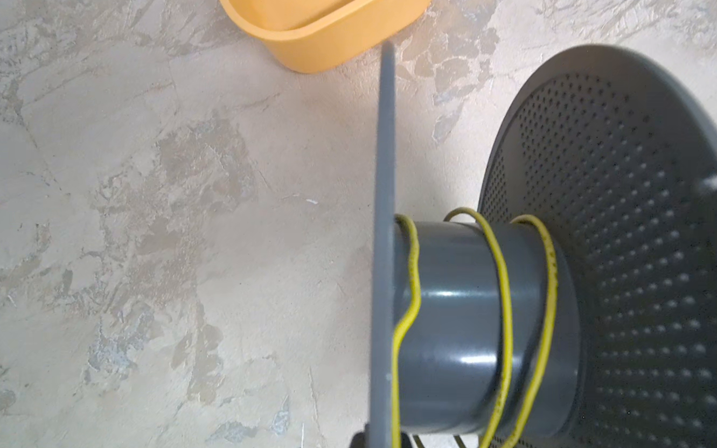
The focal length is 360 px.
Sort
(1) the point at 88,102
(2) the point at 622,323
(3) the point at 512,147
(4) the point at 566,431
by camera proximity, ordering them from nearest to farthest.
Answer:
1. (2) the point at 622,323
2. (4) the point at 566,431
3. (3) the point at 512,147
4. (1) the point at 88,102

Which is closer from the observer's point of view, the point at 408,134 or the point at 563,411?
the point at 563,411

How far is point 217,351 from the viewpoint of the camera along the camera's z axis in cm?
29.2

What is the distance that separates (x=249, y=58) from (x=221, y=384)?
0.25 metres

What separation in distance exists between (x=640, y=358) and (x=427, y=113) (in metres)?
0.23

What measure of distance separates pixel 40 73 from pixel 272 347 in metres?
0.32

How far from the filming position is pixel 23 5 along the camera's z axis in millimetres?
372

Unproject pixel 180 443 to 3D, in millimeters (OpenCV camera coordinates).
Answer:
(-140, 163, 288)

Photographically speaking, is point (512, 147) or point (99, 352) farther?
point (99, 352)

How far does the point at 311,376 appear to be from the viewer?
10.82 inches

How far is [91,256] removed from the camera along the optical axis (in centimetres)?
32.4

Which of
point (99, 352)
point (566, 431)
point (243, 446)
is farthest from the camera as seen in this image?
point (99, 352)

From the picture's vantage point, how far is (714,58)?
0.25 metres

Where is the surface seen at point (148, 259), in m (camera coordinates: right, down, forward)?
(-0.172, 0.029, 0.313)

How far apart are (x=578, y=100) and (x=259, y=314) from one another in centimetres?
25.3

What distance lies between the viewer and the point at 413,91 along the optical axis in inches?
11.38

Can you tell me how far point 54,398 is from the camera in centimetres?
31.4

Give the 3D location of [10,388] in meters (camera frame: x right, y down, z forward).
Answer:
(-0.295, 0.133, 0.323)

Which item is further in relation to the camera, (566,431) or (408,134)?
(408,134)

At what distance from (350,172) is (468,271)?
190mm

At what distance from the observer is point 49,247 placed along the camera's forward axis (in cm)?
33.3

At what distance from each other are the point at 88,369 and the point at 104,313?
45 mm

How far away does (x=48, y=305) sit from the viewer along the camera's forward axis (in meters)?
0.33
